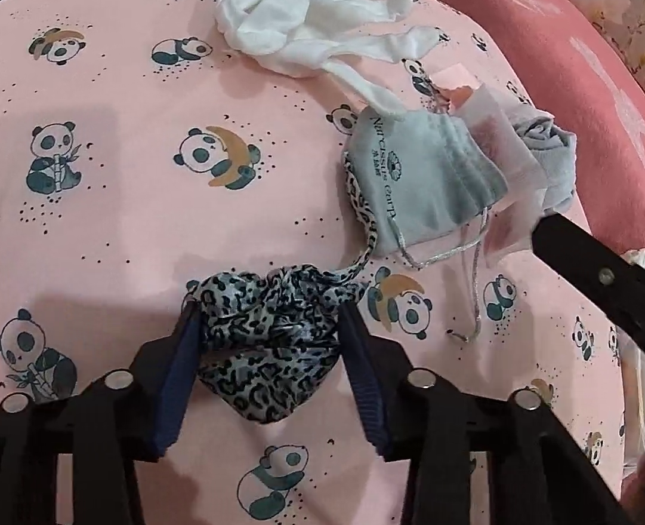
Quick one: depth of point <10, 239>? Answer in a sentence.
The distance from the camera to point <10, 239> is 9.9 cm.

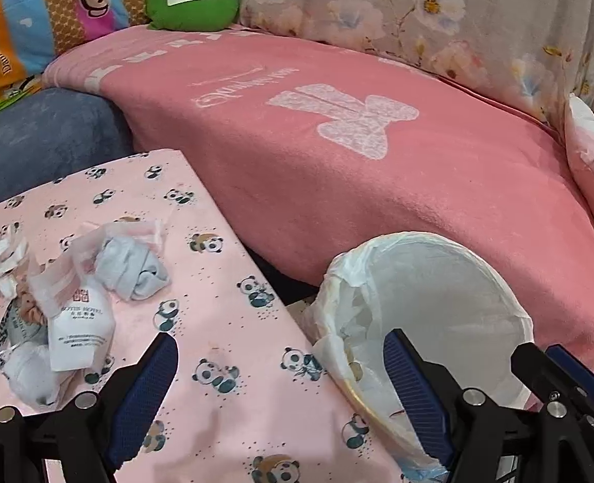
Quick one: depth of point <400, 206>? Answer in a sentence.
The distance from the camera to point <400, 206> is 38.0 cm.

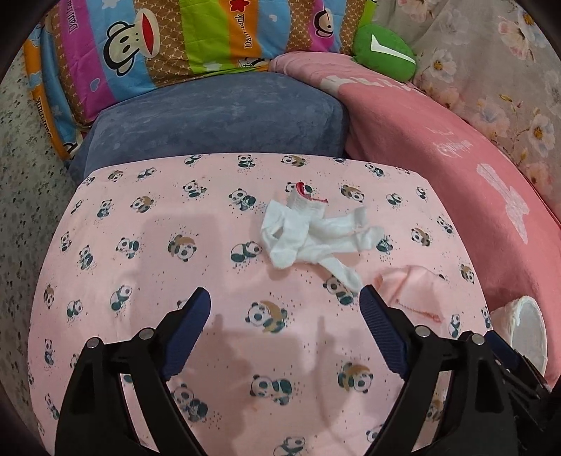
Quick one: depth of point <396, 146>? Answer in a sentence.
The distance from the camera to point <396, 146> is 44.4 cm.

